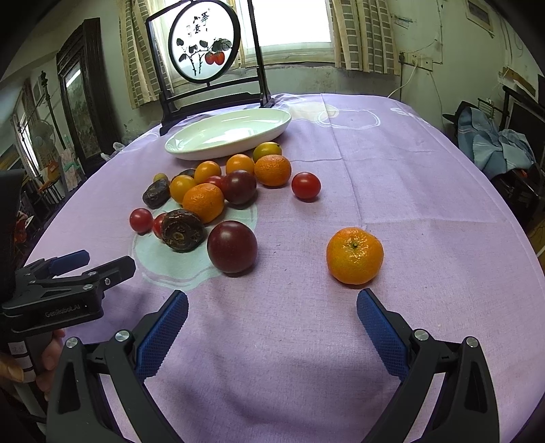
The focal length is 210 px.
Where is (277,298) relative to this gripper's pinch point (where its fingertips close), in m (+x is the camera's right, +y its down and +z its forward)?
(0.002, 0.012, 0.018)

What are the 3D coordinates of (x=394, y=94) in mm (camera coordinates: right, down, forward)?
(672, -761, 836)

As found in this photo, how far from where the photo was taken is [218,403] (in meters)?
0.095

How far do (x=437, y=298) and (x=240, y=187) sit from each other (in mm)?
209

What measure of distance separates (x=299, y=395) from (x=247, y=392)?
32 mm

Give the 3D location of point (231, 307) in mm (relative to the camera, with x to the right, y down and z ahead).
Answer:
(-31, 56, 145)

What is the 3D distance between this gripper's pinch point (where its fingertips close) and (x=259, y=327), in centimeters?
3.0

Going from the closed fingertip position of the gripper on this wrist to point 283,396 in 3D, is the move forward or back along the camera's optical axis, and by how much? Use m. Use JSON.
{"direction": "back", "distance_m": 0.033}

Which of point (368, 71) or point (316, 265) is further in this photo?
point (368, 71)

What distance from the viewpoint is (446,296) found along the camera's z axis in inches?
4.52

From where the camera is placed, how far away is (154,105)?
1.106 m

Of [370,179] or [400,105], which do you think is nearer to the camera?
[370,179]

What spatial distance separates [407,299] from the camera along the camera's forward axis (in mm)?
124

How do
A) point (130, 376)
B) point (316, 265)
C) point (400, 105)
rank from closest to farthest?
point (130, 376), point (316, 265), point (400, 105)

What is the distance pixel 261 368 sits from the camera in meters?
0.112

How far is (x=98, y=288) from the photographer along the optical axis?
91 millimetres

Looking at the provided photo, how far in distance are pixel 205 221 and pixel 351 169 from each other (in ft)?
0.633

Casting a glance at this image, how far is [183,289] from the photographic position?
160 mm

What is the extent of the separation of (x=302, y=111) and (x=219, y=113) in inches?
10.86

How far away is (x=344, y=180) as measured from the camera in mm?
240

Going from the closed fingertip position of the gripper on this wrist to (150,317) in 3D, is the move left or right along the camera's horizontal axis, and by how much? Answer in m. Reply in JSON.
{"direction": "left", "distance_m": 0.057}

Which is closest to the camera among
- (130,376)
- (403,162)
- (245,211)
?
(130,376)

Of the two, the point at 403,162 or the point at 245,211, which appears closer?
the point at 245,211

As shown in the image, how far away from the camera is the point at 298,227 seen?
0.196m

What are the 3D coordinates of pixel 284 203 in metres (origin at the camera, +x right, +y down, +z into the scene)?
(0.012, -0.030, 0.222)

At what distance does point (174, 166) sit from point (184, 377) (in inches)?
13.46

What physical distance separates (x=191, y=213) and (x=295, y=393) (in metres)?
0.166
